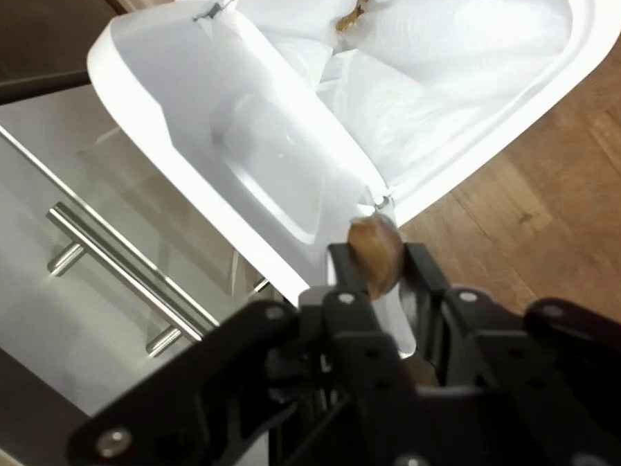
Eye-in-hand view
So how far is the onion at (375, 249) from pixel (127, 453)? Tell me briefly.
11.0 centimeters or so.
Estimate the distance from the camera to the folded white liner at (455, 53). Tell me briefly.
Its depth is about 66.4 centimeters.
Can you tell how far the onion at (375, 249) is from the camera? Tell me briefly.
The camera is 17.3 centimeters from the onion at (375, 249).
Camera distance of pixel (129, 257)? Tell me briefly.
36.1 centimeters from the camera.
Pixel (34, 298) vs pixel (496, 122): is the first one nearer the camera? (yes/no)
yes
Is pixel (552, 307) nearer the camera than pixel (509, 176), or is it the reverse? Tell me briefly.
Pixel (552, 307), by the look of it.
I want the one farther from the camera, pixel (286, 320) or pixel (127, 453). Tell me briefly.
It would be pixel (286, 320).
